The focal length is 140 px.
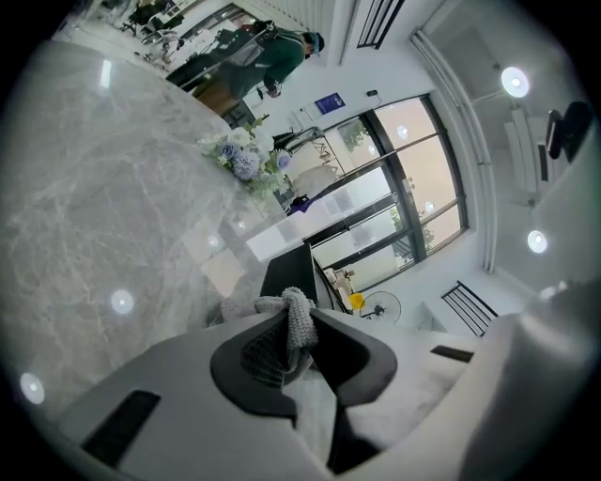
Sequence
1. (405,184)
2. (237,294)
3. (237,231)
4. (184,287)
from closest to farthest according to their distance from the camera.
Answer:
(184,287)
(237,294)
(237,231)
(405,184)

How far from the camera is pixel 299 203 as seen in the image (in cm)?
226.9

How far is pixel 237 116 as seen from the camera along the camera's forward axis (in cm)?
181.5

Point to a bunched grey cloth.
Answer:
[295, 321]

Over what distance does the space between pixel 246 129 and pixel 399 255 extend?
3.644 m

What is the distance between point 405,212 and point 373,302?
1.962m

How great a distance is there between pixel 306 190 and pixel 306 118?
1.207m

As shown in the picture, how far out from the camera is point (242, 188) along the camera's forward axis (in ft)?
0.939

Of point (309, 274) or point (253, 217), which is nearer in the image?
point (309, 274)

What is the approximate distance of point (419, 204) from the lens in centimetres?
245.6

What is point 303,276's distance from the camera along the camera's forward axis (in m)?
0.163

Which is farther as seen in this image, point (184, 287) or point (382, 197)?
point (382, 197)

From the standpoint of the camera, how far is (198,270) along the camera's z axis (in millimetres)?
119

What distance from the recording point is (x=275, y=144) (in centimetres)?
191.2

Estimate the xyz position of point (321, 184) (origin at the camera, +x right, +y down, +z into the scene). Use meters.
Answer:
(0.378, -0.909, 2.192)

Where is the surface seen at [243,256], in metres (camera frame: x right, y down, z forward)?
(-0.077, 0.021, 0.192)

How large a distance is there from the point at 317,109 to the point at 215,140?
101.04 inches

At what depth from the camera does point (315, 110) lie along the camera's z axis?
1.822 metres
